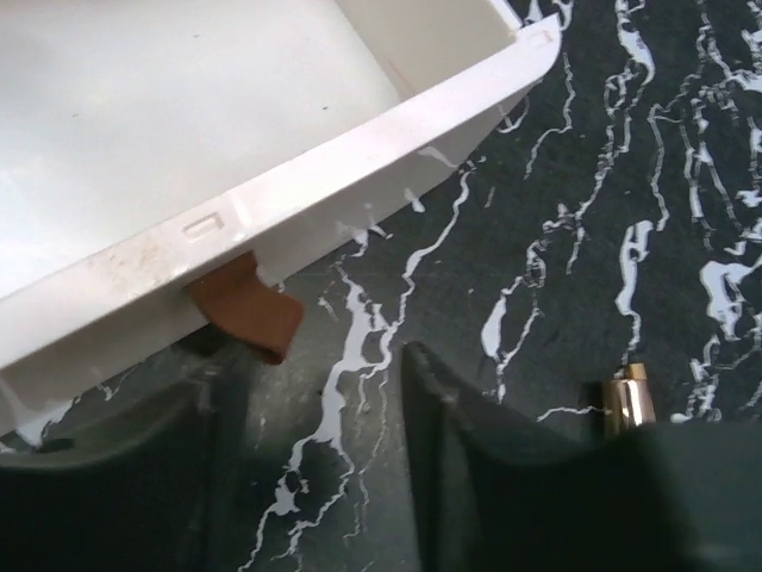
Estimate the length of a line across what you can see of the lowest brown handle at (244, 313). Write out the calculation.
Real size ≈ 1.8 cm
Opposite edges: (225, 332), (270, 290)
Size in the image = √((270 − 225)² + (332 − 290)²) = 62 px
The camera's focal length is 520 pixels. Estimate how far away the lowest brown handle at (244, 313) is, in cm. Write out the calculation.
Distance from the camera = focal length × real size / size in the image = 520 × 1.8 / 62 = 15.1 cm
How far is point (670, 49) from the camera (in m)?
0.289
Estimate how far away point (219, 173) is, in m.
0.199
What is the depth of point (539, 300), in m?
0.229
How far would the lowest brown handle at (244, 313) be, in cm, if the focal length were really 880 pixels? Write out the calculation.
Distance from the camera = focal length × real size / size in the image = 880 × 1.8 / 62 = 25.5 cm
